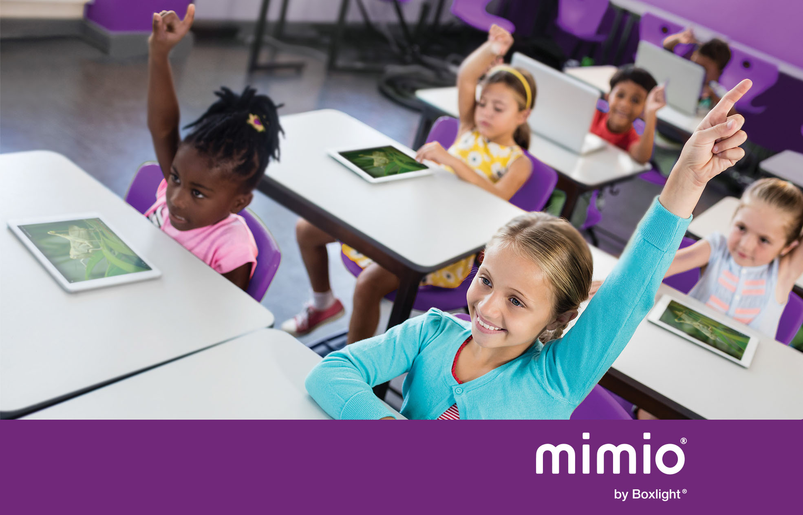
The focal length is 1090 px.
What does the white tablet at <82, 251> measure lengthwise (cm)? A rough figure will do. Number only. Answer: 25
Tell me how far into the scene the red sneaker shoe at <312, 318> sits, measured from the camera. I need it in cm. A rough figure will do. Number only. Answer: 259
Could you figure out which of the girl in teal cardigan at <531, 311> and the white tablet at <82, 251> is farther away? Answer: white tablet
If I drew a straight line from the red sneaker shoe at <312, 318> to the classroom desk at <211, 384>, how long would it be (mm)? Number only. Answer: 1073
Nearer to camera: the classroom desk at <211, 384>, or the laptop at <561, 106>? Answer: classroom desk
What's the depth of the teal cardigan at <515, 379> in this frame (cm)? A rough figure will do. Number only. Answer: 153
